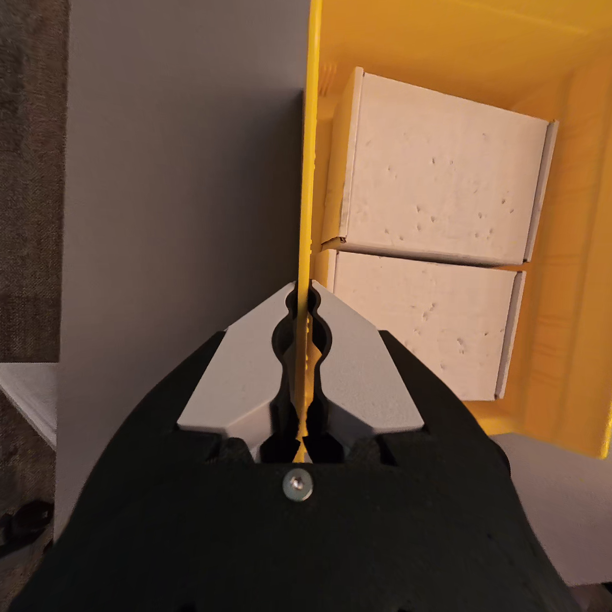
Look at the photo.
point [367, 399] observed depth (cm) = 7.1
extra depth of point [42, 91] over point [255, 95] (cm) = 55.4
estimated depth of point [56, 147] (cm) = 77.7
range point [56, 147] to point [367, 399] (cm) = 116.2
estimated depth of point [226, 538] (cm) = 4.3
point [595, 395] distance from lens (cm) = 17.3
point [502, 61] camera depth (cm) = 17.5
